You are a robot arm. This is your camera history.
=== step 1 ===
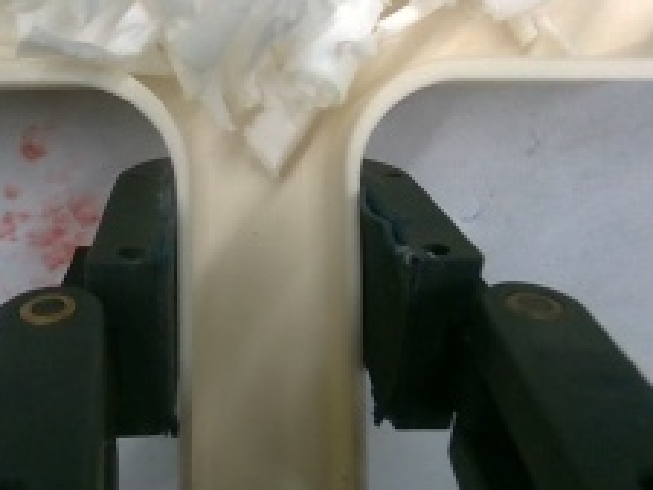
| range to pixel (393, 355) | 8 cm |
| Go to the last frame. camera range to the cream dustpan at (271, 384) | 10 cm |
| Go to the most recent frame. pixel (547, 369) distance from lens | 7 cm |
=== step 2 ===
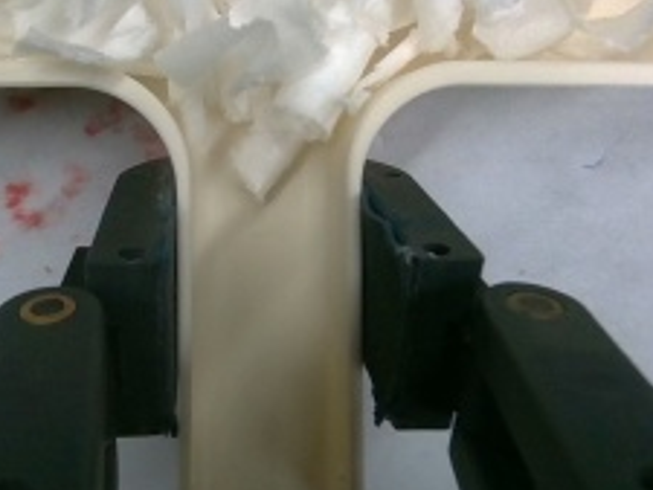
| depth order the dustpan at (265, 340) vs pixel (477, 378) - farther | the dustpan at (265, 340) |
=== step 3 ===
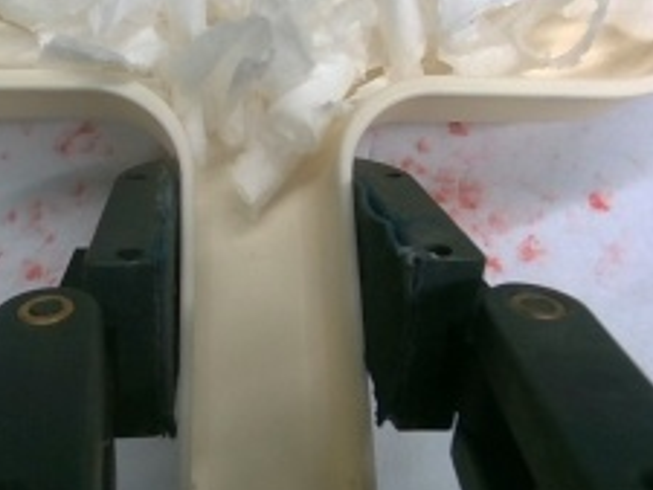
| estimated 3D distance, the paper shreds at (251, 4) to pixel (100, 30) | 2 cm |
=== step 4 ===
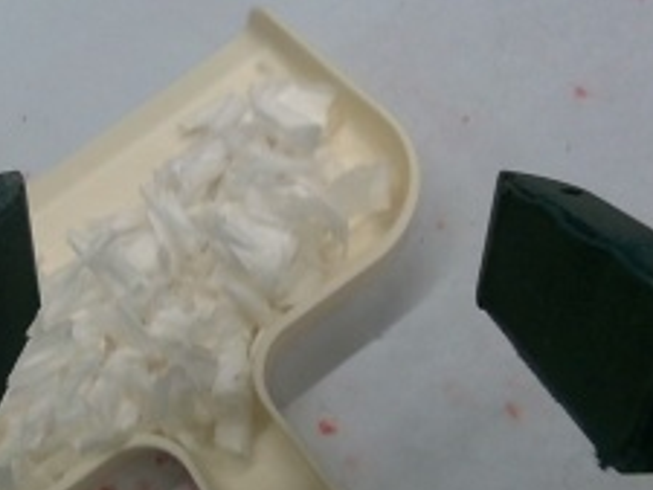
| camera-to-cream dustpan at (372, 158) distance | 18 cm |
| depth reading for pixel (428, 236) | 19 cm |
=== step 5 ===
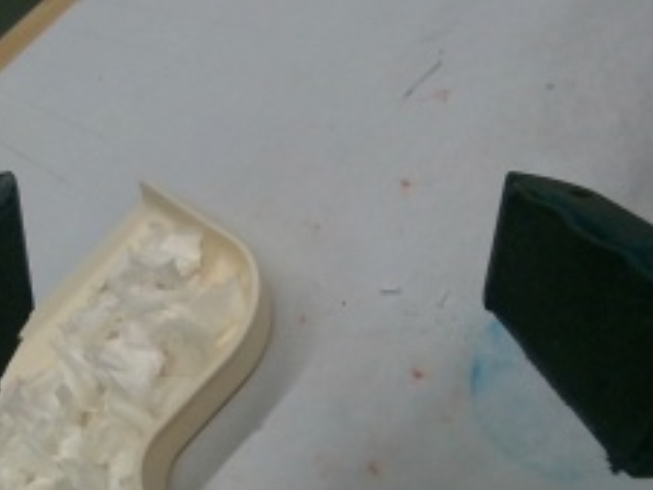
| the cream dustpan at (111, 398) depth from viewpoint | 18 cm |
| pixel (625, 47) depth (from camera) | 23 cm |
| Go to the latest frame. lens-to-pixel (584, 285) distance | 9 cm |
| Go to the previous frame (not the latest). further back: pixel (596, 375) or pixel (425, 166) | pixel (425, 166) |
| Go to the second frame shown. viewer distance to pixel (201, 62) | 9 cm |
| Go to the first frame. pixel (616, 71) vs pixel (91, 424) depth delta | 4 cm |
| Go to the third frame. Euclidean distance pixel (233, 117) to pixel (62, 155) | 4 cm |
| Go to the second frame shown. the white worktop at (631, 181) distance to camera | 12 cm |
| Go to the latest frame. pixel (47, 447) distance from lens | 18 cm |
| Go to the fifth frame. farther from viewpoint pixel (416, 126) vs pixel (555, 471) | pixel (416, 126) |
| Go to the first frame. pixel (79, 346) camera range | 6 cm |
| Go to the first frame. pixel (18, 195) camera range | 11 cm |
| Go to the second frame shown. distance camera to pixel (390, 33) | 10 cm |
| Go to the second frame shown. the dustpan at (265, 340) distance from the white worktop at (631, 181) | 7 cm |
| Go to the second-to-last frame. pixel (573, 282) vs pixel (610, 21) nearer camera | pixel (573, 282) |
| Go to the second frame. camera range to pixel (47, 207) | 10 cm |
